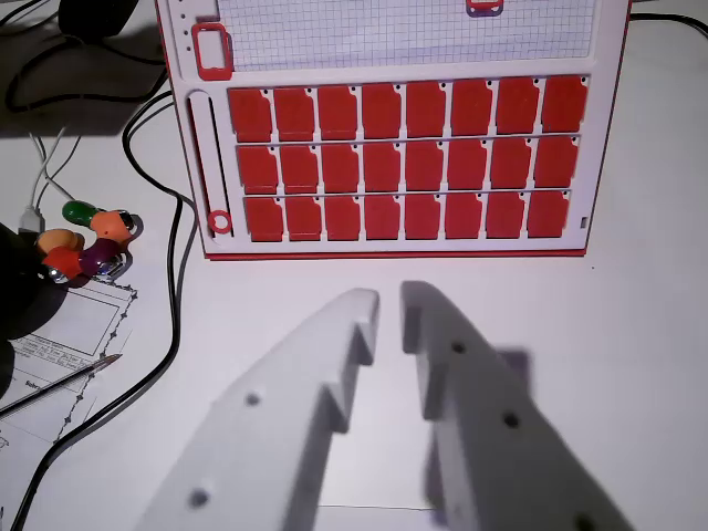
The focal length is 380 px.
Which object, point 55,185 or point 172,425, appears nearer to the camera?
point 172,425

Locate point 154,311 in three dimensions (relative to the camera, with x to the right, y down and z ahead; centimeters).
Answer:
(-16.4, 4.9, 31.4)

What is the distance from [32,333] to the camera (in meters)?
0.312

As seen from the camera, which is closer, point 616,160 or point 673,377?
point 673,377

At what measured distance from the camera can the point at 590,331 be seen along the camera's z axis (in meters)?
0.285

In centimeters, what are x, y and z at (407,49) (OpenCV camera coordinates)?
(3.5, -13.6, 25.8)

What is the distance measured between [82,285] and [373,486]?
0.283 m

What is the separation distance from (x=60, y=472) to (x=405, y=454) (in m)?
0.240

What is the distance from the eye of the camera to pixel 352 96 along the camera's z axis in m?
0.270

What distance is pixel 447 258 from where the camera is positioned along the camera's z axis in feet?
1.042

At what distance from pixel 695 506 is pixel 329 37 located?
0.383 meters

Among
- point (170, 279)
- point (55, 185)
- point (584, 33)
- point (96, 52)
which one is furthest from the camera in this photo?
point (96, 52)

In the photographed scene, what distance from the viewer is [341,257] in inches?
12.57

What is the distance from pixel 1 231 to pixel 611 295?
0.467 metres

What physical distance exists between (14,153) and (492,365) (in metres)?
0.511

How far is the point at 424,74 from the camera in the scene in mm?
263

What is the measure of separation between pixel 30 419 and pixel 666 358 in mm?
466

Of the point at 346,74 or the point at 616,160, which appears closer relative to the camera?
the point at 346,74

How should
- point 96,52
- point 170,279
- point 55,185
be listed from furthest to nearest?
1. point 96,52
2. point 55,185
3. point 170,279

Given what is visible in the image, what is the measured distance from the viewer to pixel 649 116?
0.362 m

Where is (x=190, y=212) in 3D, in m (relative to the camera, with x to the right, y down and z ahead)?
(-0.151, -0.035, 0.352)

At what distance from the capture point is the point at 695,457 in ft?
0.801

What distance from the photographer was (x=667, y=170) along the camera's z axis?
0.337 meters
